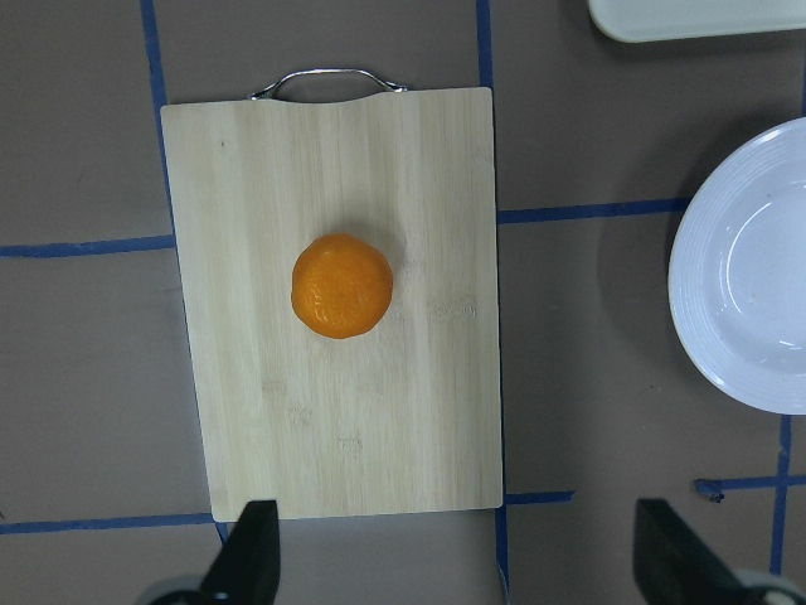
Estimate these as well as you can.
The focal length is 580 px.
sideways move to the cutting board at (375, 422): 4 centimeters left
tool tip to the round plate at (737, 267) along axis: 30 centimeters
fingertip-to-orange at (343, 276) distance: 24 centimeters
the round plate at (737, 267) horizontal offset from tool tip: 24 centimeters right
the cutting board at (375, 422) forward distance from tips along the tool axis: 31 centimeters
